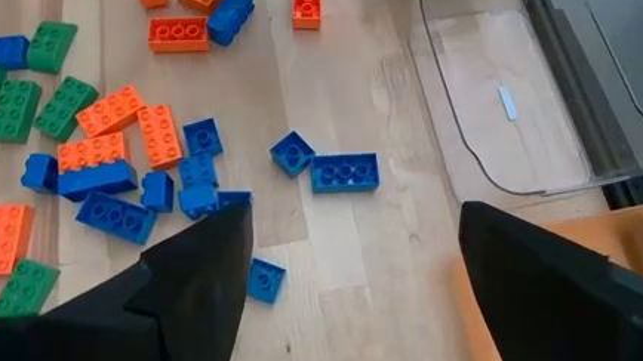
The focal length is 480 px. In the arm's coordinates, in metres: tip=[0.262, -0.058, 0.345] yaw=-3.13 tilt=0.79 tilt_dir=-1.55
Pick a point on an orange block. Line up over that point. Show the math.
Orange block: pixel (12, 215)
Going straight down, the gripper lands at: (334, 324)
Gap right in the image ~ -0.296 m
Gap up in the image ~ 0.090 m
Image right, in the arm's axes = (cos(yaw), sin(yaw)) = (cos(-3.13), sin(-3.13)) = (-1.000, -0.012)
Image up, in the arm's axes = (-sin(yaw), cos(yaw)) = (0.012, -1.000)
Move = gap right * image right + gap up * image up = -0.296 * (-1.000, -0.012) + 0.090 * (0.012, -1.000) = (0.297, -0.086) m
Target = tip + move = (0.262, -0.058) + (0.297, -0.086) = (0.559, -0.144) m
Length of the move = sqrt(0.297**2 + (-0.086)**2) = 0.309 m
Lined up before the move (within 0.02 m)? 0.309 >= 0.02, so no
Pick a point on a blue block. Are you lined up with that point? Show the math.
Blue block: pixel (117, 216)
Going straight down, the gripper lands at: (334, 324)
Gap right in the image ~ -0.200 m
Gap up in the image ~ 0.090 m
Image right, in the arm's axes = (cos(yaw), sin(yaw)) = (cos(-3.13), sin(-3.13)) = (-1.000, -0.012)
Image up, in the arm's axes = (-sin(yaw), cos(yaw)) = (0.012, -1.000)
Move = gap right * image right + gap up * image up = -0.200 * (-1.000, -0.012) + 0.090 * (0.012, -1.000) = (0.201, -0.088) m
Target = tip + move = (0.262, -0.058) + (0.201, -0.088) = (0.463, -0.146) m
Length of the move = sqrt(0.201**2 + (-0.088)**2) = 0.219 m
Lined up (within 0.02 m)? 0.219 >= 0.02, so no
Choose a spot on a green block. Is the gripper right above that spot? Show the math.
Green block: pixel (22, 296)
Going straight down, the gripper lands at: (334, 324)
Gap right in the image ~ -0.272 m
Gap up in the image ~ 0.019 m
Image right, in the arm's axes = (cos(yaw), sin(yaw)) = (cos(-3.13), sin(-3.13)) = (-1.000, -0.012)
Image up, in the arm's axes = (-sin(yaw), cos(yaw)) = (0.012, -1.000)
Move = gap right * image right + gap up * image up = -0.272 * (-1.000, -0.012) + 0.019 * (0.012, -1.000) = (0.272, -0.016) m
Target = tip + move = (0.262, -0.058) + (0.272, -0.016) = (0.534, -0.074) m
Length of the move = sqrt(0.272**2 + (-0.016)**2) = 0.272 m
Lined up (within 0.02 m)? 0.272 >= 0.02, so no
